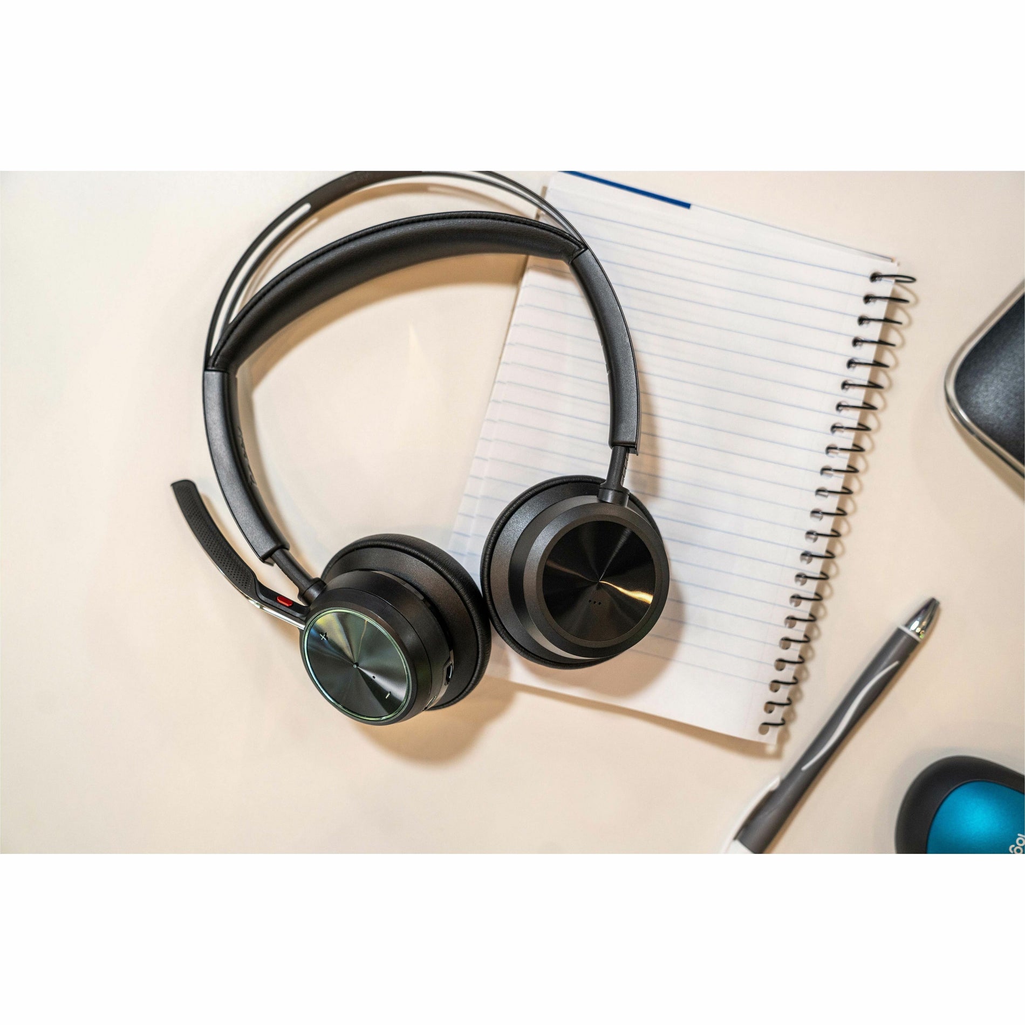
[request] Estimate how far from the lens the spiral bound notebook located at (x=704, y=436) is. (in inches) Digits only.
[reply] 14
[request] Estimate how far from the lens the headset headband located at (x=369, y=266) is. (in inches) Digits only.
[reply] 13
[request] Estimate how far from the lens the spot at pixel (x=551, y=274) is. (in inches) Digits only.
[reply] 13
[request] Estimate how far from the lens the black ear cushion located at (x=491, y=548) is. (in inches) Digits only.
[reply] 12
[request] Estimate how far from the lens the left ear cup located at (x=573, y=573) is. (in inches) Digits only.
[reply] 12
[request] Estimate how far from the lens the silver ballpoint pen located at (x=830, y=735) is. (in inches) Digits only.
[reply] 14
